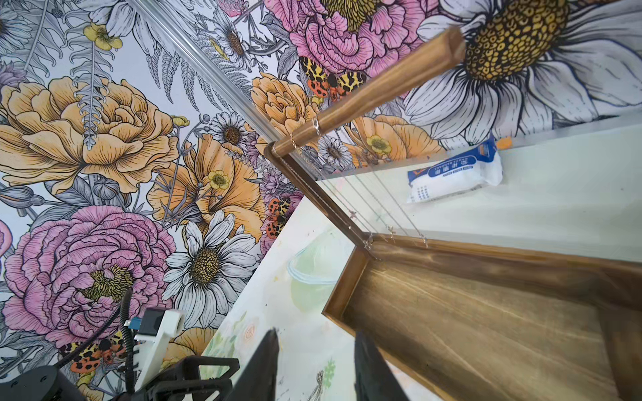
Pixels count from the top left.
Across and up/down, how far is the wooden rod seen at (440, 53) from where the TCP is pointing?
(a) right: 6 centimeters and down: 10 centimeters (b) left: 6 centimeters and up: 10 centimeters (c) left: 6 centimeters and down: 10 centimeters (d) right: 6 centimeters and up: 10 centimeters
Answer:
(d)
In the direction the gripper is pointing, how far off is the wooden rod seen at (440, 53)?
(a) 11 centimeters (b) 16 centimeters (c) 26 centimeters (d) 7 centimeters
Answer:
(d)
